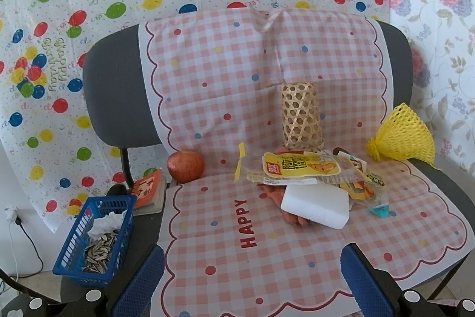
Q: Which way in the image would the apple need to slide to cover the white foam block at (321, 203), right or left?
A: right
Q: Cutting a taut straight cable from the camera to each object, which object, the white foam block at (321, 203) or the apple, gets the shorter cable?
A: the white foam block
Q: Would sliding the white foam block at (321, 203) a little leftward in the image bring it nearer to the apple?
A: yes
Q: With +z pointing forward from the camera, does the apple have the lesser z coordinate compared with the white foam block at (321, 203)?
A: no
